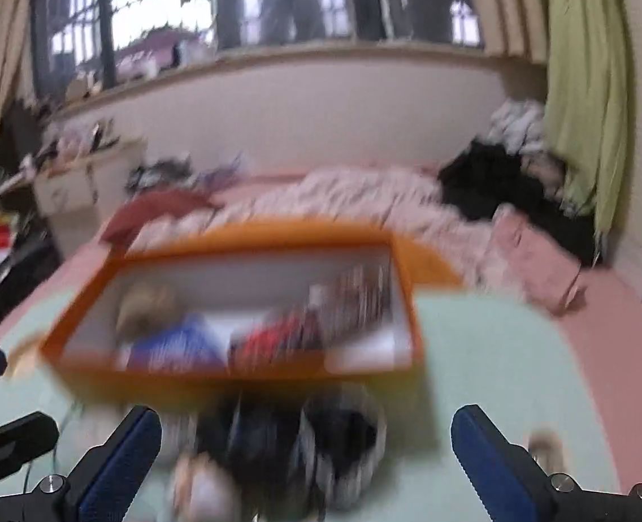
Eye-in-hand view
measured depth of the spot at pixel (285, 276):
27.0 centimeters
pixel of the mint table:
(475, 353)
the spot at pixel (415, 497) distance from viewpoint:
15.0 centimeters
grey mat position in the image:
no grey mat in this image
